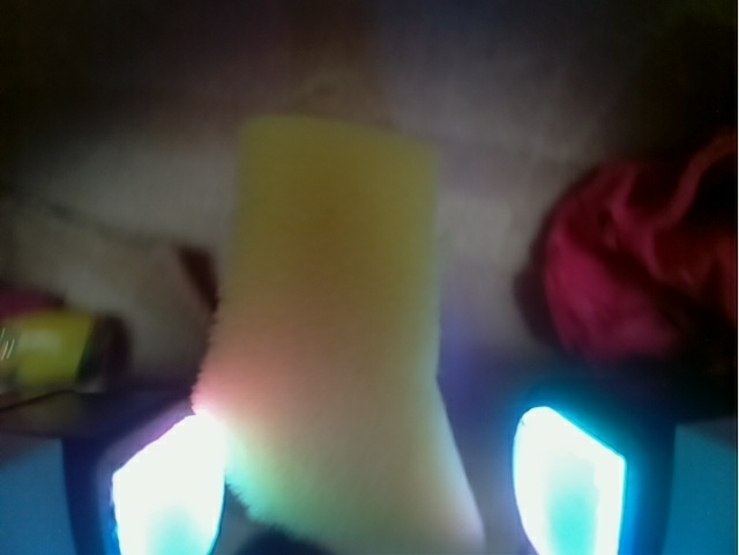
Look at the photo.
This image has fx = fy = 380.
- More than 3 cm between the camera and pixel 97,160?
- Yes.
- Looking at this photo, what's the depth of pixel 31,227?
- About 6.3 cm.
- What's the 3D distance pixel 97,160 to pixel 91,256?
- About 1.6 cm.
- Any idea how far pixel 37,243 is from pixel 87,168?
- About 1.7 cm.
